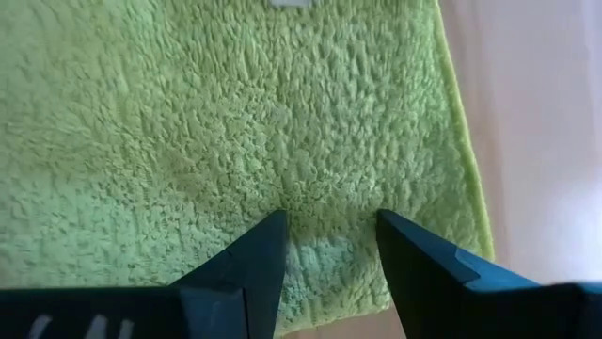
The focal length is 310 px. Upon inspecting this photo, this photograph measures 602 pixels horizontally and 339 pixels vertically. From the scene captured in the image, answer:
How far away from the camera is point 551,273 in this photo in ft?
0.414

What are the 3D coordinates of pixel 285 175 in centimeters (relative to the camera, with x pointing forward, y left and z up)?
(11.1, 0.8, -0.2)

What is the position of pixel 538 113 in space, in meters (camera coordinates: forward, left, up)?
(0.130, -0.100, 0.025)

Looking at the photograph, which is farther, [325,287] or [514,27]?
[514,27]

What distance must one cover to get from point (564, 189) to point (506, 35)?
7.1cm

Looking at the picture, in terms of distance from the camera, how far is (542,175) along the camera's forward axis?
128 millimetres

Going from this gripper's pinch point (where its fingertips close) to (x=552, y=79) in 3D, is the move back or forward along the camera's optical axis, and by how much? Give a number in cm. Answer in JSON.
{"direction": "forward", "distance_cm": 2.2}

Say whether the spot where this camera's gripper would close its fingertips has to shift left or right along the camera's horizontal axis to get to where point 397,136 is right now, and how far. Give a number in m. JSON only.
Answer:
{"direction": "right", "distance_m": 0.024}

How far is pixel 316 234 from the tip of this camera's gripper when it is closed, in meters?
0.009

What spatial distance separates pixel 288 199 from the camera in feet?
0.366

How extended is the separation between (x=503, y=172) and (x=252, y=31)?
0.115m

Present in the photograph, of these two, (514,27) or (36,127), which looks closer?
(36,127)

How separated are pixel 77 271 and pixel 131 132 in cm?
5.1

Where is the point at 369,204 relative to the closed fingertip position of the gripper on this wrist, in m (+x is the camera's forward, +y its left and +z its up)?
(0.005, -0.013, 0.006)

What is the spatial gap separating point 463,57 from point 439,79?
0.019 metres

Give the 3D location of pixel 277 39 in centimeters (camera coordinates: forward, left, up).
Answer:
(11.1, 1.0, 4.8)

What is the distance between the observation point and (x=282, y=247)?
93 millimetres

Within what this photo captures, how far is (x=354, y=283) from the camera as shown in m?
0.111

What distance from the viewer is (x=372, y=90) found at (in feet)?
0.372

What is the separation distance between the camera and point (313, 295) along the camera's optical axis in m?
0.108

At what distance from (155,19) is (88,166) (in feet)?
0.189

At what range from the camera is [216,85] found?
0.109 meters

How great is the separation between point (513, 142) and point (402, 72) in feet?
0.190

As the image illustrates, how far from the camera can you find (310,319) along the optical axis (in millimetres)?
109
